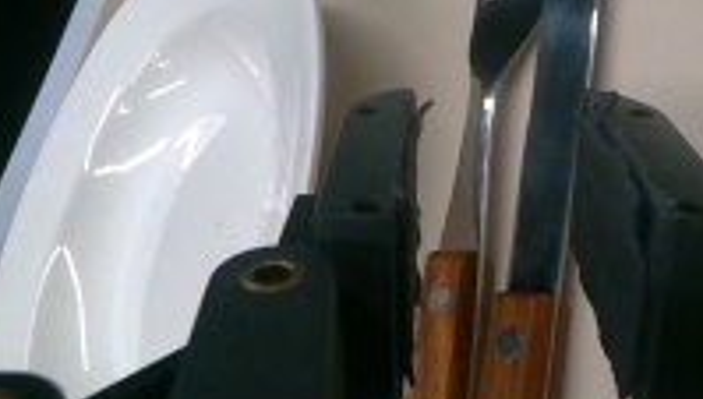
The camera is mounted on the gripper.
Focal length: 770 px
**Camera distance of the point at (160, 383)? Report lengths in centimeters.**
7.1 centimeters.

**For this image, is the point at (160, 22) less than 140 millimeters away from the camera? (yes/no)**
No.

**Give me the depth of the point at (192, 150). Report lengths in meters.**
0.294 meters.

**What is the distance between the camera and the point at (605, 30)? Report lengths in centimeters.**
15.0 centimeters.

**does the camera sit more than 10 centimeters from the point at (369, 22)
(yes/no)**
Yes.

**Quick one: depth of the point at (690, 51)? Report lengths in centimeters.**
13.2 centimeters.

